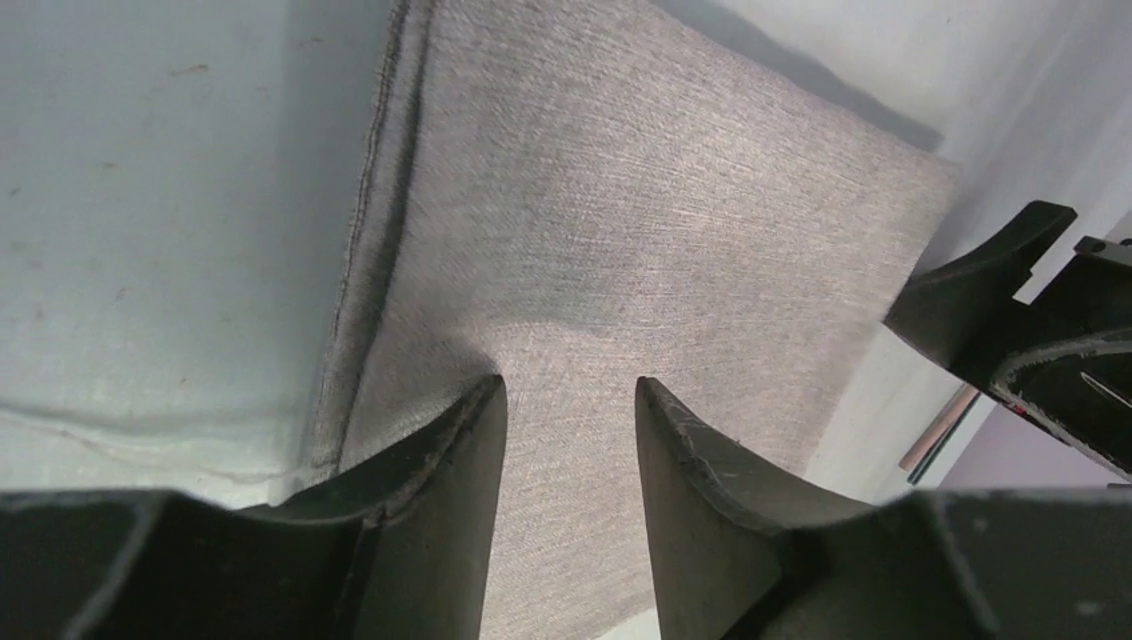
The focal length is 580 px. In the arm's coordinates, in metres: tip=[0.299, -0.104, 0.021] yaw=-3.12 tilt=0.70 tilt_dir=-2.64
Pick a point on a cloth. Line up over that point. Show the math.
Cloth: pixel (638, 216)
Spot straight below the gripper: (538, 368)
Offset right in the picture ≈ 0.033 m
Offset up in the picture ≈ 0.037 m
Picture right, in the arm's axes = (cos(yaw), sin(yaw)) = (cos(-3.12), sin(-3.12)) = (-1.000, -0.022)
Picture up, in the arm's axes = (-sin(yaw), cos(yaw)) = (0.022, -1.000)
Move = offset right × picture right + offset up × picture up = 0.033 × (-1.000, -0.022) + 0.037 × (0.022, -1.000) = (-0.032, -0.038) m
Goal = tip + move = (0.299, -0.104) + (-0.032, -0.038) = (0.267, -0.142) m
Length of the move = √((-0.032)² + (-0.038)²) = 0.050 m
Lined up already (within 0.02 m)? 0.050 ≥ 0.02, so no
